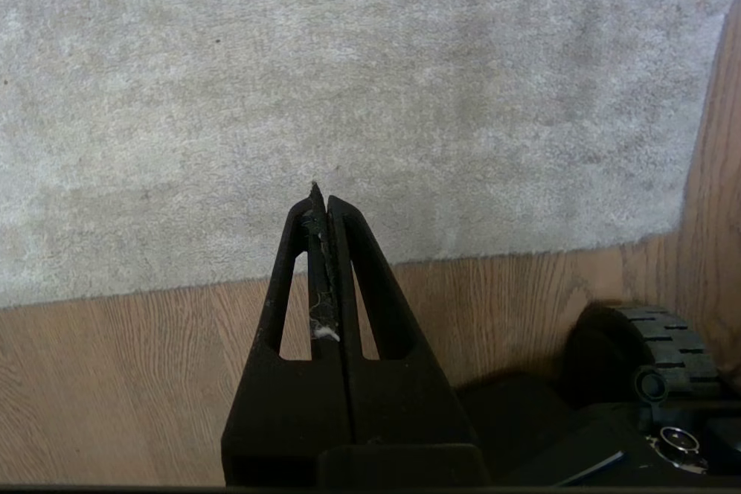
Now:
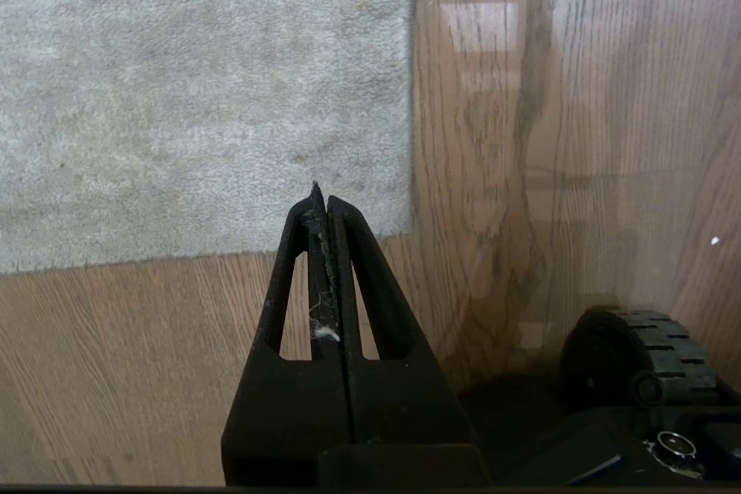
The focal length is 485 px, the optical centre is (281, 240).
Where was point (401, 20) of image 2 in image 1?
[722, 16]
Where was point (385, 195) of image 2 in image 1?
[667, 193]
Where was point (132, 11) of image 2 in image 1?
[448, 11]
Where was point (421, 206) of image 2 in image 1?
[688, 204]
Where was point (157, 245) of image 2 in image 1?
[421, 248]
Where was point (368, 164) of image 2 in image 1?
[662, 164]
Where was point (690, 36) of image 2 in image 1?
out of view
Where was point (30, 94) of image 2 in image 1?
[323, 96]
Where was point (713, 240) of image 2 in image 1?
out of view
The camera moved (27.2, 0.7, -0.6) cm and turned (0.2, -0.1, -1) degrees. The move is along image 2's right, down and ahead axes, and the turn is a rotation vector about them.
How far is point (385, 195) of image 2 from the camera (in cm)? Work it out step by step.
Match in image 1: (667, 193)
Lens distortion: small
Corrected for the turn = (667, 193) rotated by (-0.2, 0.1, 1) degrees = (669, 201)
Shift in x = 669 - 385 = 284 px
Pixels from centre = 669 - 281 = 388 px
Depth = (focal length * move right - pixels from centre * move ahead) / shift = (485 * 27.2 - 388 * (-0.6)) / 284 = (13192 - (-232.8)) / 284 = 13424.8 / 284 = 47.3 cm
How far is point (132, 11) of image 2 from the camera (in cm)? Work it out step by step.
Match in image 1: (448, 11)
Lens distortion: small
Corrected for the turn = (448, 11) rotated by (-0.2, 0.1, 1) degrees = (453, 16)
Shift in x = 453 - 132 = 321 px
Pixels from centre = 453 - 281 = 172 px
Depth = (focal length * move right - pixels from centre * move ahead) / shift = (485 * 27.2 - 172 * (-0.6)) / 321 = (13192 - (-103.2)) / 321 = 13295.2 / 321 = 41.4 cm
